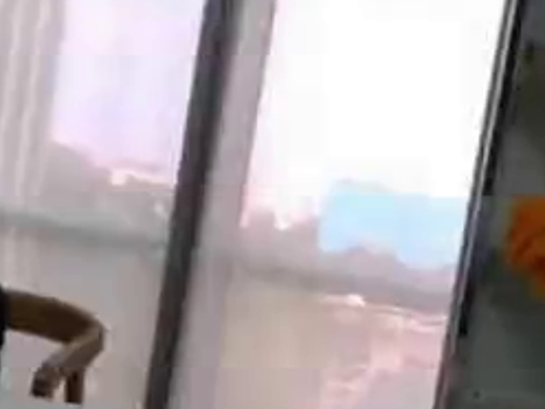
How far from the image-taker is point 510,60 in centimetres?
102.3

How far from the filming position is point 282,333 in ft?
5.911

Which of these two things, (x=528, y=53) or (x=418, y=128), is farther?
(x=418, y=128)

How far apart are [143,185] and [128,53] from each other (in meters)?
0.331

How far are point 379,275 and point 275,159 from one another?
1.264 feet

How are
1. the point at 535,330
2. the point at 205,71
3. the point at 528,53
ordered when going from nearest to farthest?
the point at 528,53 → the point at 535,330 → the point at 205,71

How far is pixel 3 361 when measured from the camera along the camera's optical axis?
74.13 inches

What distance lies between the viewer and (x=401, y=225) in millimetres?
1728

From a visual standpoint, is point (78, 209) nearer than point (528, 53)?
No

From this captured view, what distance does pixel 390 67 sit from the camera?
5.825ft

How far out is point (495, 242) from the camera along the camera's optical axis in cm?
112.5

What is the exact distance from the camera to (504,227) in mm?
1136

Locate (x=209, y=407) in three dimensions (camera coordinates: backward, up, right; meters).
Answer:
(-1.842, -0.509, -0.153)

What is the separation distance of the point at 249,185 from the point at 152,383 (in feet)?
1.802

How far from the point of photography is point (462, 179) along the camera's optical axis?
168.5 cm

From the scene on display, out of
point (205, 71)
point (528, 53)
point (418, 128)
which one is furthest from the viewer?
point (205, 71)

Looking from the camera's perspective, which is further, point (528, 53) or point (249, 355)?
point (249, 355)

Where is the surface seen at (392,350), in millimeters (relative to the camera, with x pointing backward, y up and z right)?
(-1707, -349, 286)

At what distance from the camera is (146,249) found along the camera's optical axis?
1.935 m

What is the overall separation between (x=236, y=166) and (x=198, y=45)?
31.3 cm

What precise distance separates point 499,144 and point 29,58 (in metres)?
1.406

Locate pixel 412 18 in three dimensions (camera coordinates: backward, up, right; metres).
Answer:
(-1.768, 0.444, 0.338)

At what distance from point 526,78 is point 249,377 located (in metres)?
0.972
